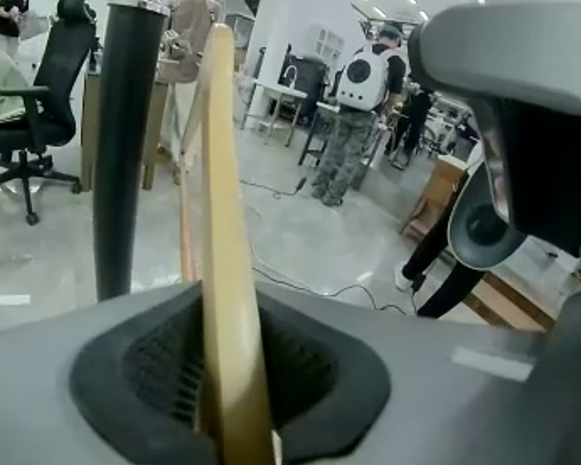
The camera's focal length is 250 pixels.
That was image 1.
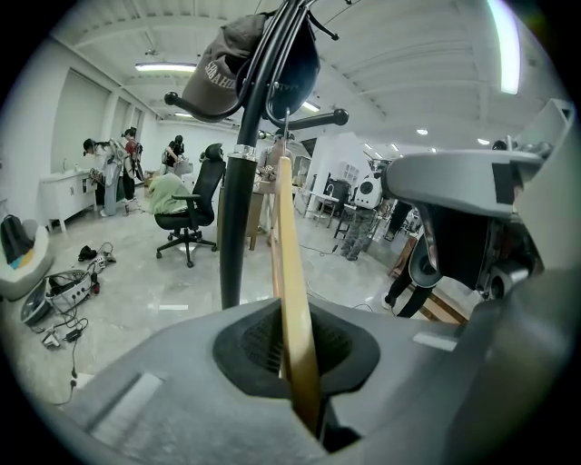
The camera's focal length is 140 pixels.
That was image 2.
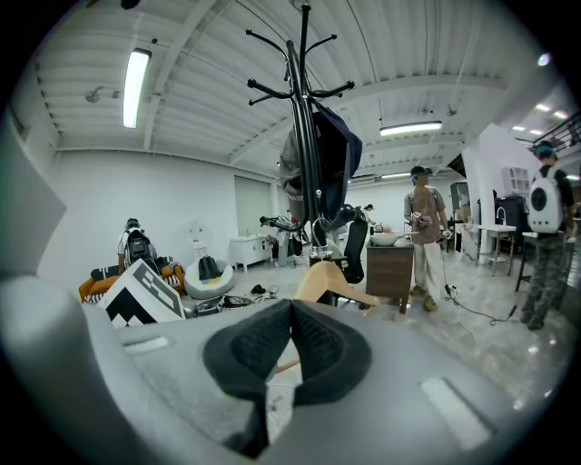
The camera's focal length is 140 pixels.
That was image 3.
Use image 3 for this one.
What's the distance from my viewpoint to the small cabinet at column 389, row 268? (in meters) 1.23 m
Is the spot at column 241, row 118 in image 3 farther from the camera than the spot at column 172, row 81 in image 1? yes
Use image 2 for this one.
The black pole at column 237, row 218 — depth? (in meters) 0.23 m
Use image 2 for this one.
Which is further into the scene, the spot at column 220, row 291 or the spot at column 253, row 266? the spot at column 253, row 266
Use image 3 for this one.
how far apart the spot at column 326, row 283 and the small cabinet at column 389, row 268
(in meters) 1.44 m
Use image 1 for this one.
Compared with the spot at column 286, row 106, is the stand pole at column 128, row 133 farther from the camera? no
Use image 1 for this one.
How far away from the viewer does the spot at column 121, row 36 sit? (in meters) 0.13 m
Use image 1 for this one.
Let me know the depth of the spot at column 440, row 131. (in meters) 3.51 m
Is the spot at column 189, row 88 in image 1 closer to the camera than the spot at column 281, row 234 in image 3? yes
